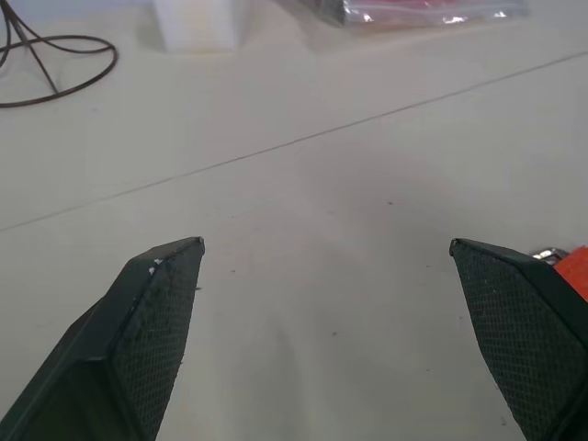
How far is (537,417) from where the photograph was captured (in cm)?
6.6

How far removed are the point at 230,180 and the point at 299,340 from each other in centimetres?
12.3

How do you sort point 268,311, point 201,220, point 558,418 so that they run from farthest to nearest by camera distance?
point 201,220
point 268,311
point 558,418

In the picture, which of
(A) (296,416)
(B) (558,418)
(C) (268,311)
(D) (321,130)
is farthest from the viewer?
(D) (321,130)

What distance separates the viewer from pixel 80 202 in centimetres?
23.4

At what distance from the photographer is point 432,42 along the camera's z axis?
37.8 centimetres

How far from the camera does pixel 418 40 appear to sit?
1.251 feet

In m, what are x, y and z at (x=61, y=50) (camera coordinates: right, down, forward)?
(-0.266, -0.198, 0.410)

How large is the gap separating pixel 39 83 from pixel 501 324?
44.2 cm

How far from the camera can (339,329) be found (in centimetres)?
16.3

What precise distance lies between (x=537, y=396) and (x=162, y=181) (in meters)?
0.231

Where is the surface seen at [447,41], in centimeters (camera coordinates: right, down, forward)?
(16.1, -19.1, 37.8)

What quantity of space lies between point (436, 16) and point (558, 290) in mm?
407

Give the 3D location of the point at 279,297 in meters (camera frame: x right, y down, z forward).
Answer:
(-0.007, 0.037, 0.179)

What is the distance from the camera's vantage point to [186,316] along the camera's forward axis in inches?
3.36

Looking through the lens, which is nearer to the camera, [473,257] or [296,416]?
[473,257]

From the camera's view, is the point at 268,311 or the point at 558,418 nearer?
the point at 558,418

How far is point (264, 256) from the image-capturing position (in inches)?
7.81

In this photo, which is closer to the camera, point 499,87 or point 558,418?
point 558,418

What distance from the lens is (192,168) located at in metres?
0.253

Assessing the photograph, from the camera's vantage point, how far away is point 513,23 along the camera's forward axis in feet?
1.313

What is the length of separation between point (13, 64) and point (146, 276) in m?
0.459

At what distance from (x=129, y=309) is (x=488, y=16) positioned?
0.492m
